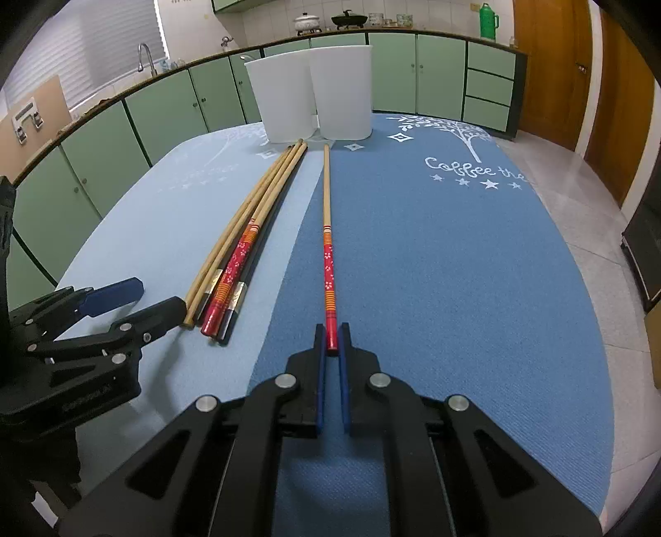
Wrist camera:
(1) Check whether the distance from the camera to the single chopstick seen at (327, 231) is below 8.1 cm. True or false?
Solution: false
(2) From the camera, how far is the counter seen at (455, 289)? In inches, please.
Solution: The counter seen at (455, 289) sits about 5.4 in away.
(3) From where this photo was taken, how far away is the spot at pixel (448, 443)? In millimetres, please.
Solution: Maybe 52 mm.
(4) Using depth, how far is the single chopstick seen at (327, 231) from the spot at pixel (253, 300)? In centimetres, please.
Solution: Approximately 6.9 cm.
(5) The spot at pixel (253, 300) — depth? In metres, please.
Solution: 0.149 m, roughly.
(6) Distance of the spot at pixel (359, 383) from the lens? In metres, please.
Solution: I'd estimate 0.076 m.
